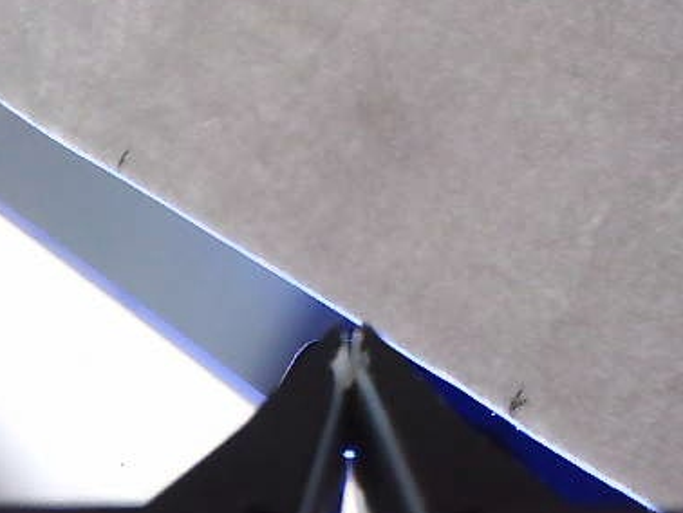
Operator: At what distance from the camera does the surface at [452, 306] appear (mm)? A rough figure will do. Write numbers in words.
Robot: Three hundred nineteen millimetres.
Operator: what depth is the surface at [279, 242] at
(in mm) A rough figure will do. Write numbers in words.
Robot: Three hundred fifty-four millimetres.
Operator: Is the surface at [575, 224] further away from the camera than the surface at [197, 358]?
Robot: No.
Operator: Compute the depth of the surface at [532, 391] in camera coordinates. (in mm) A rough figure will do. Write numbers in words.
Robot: Three hundred two millimetres.
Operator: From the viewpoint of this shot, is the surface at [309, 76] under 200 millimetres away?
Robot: No.
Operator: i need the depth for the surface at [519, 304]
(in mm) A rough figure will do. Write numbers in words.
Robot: Three hundred eight millimetres.
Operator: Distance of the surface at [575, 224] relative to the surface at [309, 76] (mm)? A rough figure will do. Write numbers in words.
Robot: One hundred thirty-six millimetres.
